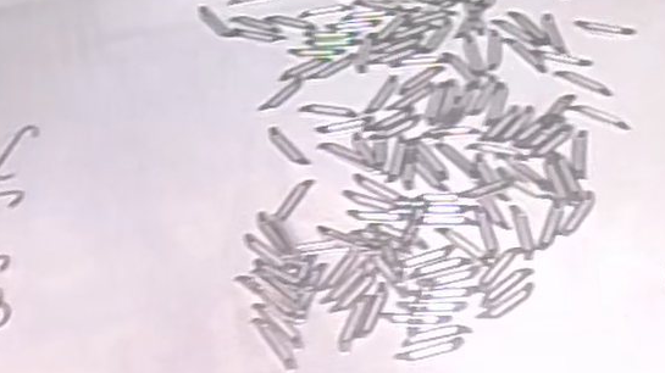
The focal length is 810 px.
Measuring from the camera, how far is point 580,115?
1.515 ft

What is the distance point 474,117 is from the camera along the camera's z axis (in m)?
0.464

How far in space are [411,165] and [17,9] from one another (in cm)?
27.8

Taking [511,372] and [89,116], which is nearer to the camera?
[511,372]

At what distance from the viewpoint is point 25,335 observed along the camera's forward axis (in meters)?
0.401

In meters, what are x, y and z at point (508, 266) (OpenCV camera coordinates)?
(0.089, 0.041, 0.412)

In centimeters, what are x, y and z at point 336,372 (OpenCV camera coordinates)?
(0.2, 9.0, 38.6)

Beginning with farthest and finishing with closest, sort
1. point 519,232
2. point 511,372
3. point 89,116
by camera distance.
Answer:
point 89,116 → point 519,232 → point 511,372

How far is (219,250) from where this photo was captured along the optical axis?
0.422 meters

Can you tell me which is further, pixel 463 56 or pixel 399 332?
pixel 463 56

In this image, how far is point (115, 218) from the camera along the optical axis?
435 millimetres

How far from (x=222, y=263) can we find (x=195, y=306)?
0.027 m

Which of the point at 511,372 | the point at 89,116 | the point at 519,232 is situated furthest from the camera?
the point at 89,116

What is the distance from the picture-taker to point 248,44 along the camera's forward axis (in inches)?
19.75

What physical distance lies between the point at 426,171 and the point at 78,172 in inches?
7.68

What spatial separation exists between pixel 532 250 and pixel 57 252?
24.9cm

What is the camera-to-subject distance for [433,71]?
0.483 meters

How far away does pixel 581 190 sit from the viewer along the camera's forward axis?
1.426ft

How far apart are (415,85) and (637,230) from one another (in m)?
0.148

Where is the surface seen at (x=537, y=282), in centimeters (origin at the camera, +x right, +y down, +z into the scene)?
(10.3, 4.8, 40.7)

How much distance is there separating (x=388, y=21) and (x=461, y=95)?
7.2 centimetres

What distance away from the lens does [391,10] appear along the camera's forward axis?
510 millimetres

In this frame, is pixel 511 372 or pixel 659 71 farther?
pixel 659 71
